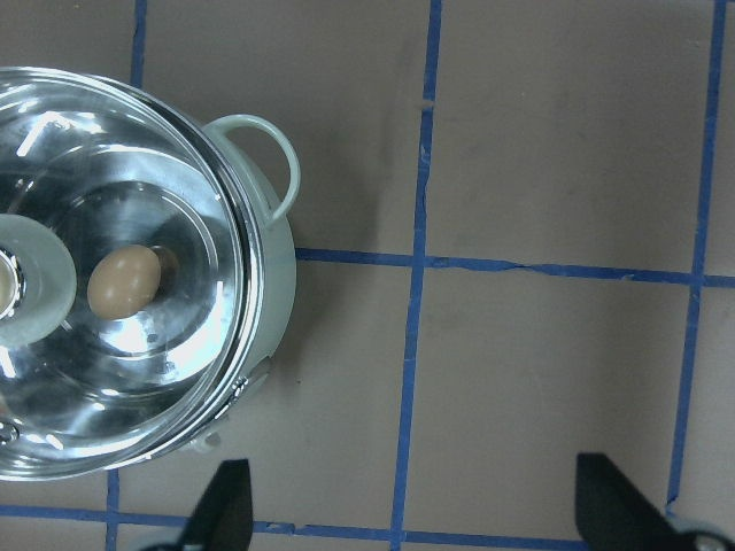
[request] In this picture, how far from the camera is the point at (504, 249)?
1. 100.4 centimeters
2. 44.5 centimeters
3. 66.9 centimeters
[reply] 2
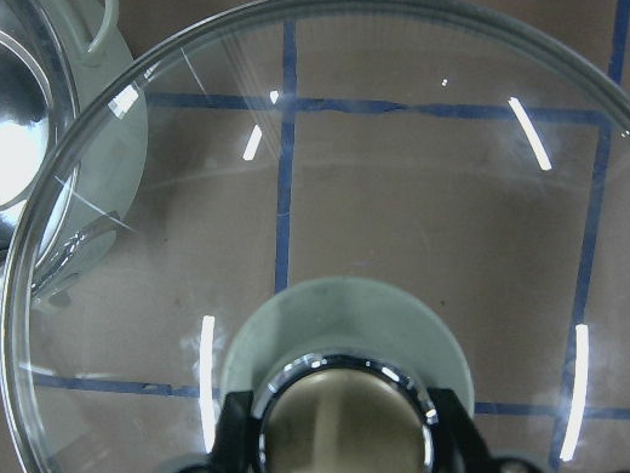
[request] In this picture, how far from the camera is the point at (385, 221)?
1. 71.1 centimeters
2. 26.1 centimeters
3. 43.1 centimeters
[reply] 3
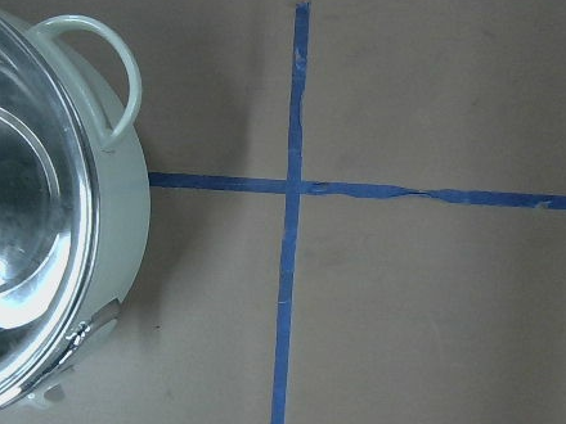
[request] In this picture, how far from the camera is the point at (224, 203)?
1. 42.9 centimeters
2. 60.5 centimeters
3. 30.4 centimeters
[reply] 1
